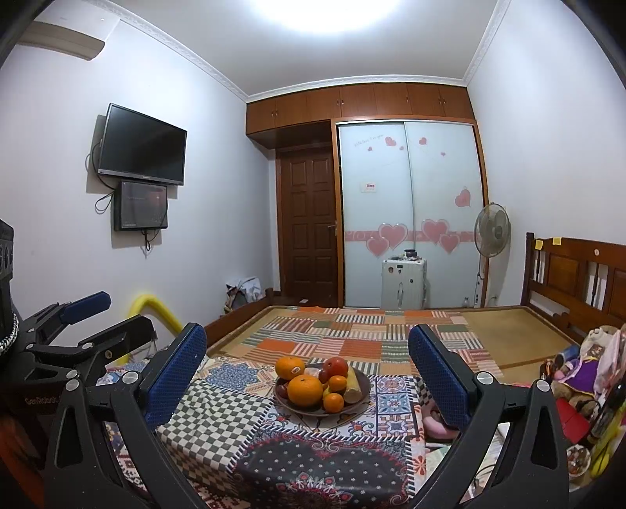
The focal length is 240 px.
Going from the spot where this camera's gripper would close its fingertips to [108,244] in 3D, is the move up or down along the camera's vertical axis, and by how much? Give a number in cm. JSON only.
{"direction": "up", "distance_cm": 12.5}

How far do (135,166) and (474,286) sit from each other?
294.8cm

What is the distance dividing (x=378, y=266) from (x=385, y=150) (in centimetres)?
116.2

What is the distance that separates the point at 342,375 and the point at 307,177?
2.890m

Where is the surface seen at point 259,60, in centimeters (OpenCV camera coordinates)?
(-44.5, -192.0, 171.9)

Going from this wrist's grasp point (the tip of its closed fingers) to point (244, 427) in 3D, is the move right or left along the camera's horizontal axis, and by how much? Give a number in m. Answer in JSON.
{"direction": "left", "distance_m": 0.110}

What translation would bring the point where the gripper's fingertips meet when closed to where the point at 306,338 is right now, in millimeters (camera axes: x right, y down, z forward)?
(-1, 355, 1041)

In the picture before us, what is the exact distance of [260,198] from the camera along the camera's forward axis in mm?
2940

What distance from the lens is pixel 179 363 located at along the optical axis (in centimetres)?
8.6

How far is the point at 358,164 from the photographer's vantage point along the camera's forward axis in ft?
7.377

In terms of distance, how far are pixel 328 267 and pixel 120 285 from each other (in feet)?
7.771

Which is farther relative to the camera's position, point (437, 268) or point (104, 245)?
point (437, 268)

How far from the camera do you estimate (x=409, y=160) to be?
6.812 ft

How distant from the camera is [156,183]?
4.301ft

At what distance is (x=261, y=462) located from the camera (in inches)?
10.41

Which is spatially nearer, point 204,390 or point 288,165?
point 204,390

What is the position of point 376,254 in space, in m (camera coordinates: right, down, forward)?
(0.690, -0.056, 2.296)

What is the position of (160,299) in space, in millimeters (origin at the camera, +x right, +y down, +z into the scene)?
(-1000, 270, 1436)

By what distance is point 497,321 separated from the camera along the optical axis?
106.9cm

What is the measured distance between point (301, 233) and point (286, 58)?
2.121 metres

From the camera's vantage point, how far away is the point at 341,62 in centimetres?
179.7

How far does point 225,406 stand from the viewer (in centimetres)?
40.5

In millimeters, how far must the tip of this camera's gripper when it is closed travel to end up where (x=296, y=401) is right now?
340

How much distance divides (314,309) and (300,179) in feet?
6.529

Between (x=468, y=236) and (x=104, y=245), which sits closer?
(x=104, y=245)

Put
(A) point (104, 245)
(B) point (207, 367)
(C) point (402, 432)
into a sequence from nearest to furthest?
(C) point (402, 432) → (B) point (207, 367) → (A) point (104, 245)

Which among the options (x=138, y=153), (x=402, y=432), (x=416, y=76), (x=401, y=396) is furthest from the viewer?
(x=416, y=76)
